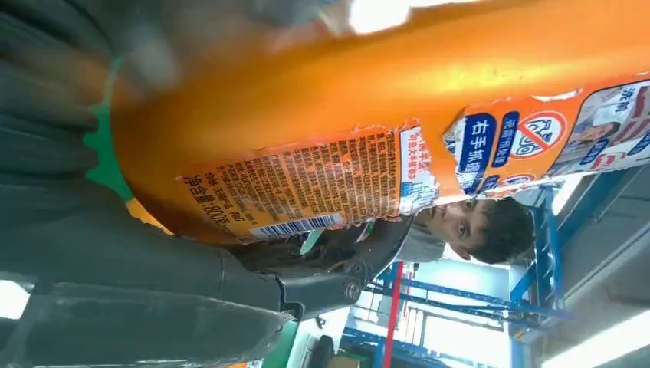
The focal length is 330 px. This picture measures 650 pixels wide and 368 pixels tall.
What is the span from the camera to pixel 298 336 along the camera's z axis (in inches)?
31.48
